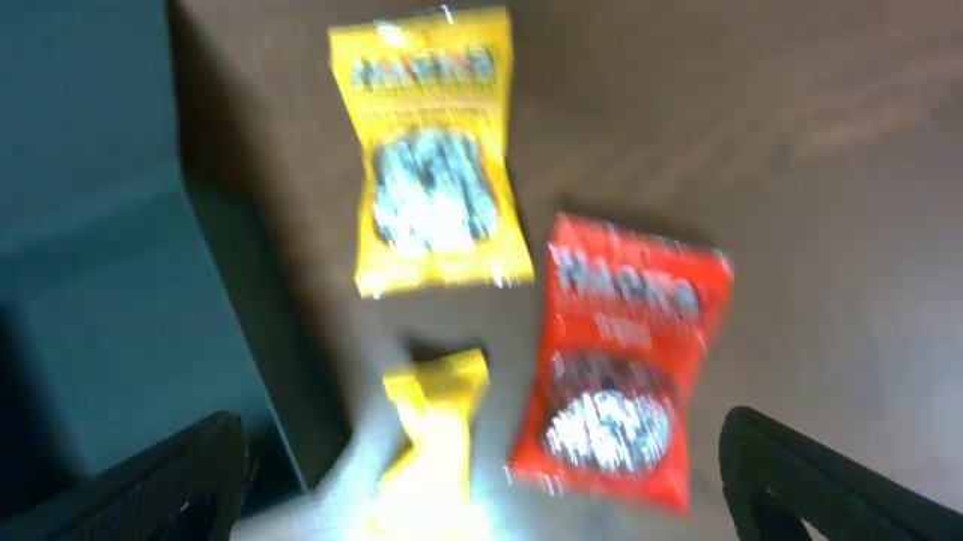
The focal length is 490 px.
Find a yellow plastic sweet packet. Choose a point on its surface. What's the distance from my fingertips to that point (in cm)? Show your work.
Where the fingertips would meet: at (476, 447), depth ≈ 9.5 cm
Yellow plastic sweet packet: at (423, 66), depth ≈ 29.8 cm
Ahead = object depth - fingertip depth = 29.8 - 9.5 = 20.3 cm
Right of the fingertips ≈ -3.3 cm
Down from the fingertips ≈ -15.8 cm
Straight-line distance = √(ahead² + right² + down²) = √(20.3² + (-3.3)² + (-15.8)²) = 25.9 cm
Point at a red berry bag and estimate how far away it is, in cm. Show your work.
Location: (637, 295)
Opposite edges: (596, 492), (645, 236)
Apparent size = √((645 - 596)² + (492 - 236)²) = 261 px
Physical size ≈ 16.0 cm
Depth = focal length · physical size / apparent size = 490 · 16.0 / 261 = 30.0 cm
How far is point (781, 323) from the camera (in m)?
0.326
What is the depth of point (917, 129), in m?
0.327
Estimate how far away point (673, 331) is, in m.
0.293
